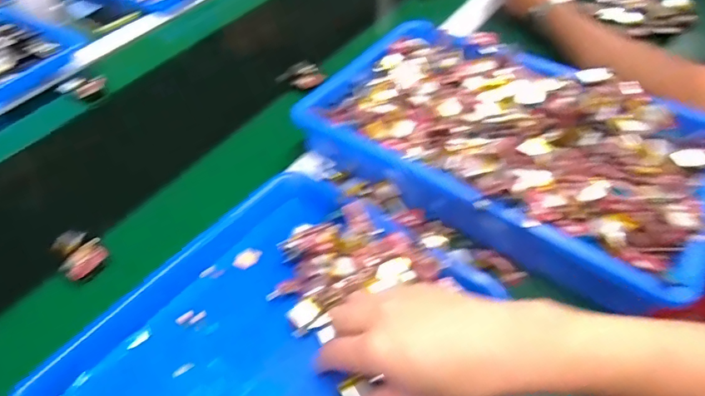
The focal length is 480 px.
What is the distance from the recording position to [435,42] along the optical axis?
609 millimetres

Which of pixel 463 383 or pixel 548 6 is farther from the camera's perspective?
pixel 548 6

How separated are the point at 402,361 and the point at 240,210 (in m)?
0.23

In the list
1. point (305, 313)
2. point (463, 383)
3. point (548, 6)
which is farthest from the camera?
point (548, 6)

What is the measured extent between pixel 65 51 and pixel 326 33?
1151 millimetres

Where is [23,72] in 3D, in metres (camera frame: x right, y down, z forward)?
(-0.452, -0.172, 0.605)

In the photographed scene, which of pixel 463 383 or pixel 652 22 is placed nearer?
pixel 463 383

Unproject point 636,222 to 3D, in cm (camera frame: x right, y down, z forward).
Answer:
(22.3, 1.8, 42.3)

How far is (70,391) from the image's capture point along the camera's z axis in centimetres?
34.1

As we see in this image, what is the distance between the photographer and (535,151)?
46.4cm

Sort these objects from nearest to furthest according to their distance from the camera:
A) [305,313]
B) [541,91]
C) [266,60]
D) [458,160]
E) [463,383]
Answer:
[463,383] → [305,313] → [458,160] → [541,91] → [266,60]

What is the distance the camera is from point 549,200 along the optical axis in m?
0.43

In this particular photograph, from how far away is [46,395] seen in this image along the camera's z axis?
0.33 metres

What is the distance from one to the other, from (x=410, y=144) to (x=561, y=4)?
1.073ft

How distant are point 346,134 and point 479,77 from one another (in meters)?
0.18

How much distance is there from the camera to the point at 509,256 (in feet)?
1.52

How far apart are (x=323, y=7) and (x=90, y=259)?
1405 millimetres

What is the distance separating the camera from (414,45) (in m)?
0.59

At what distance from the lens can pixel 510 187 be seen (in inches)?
17.30

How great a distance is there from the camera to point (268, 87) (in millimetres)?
962

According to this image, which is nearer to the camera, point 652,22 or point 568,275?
point 568,275

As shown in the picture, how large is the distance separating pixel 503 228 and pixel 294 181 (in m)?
0.20

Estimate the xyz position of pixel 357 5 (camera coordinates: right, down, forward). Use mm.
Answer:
(9, -619, 1539)
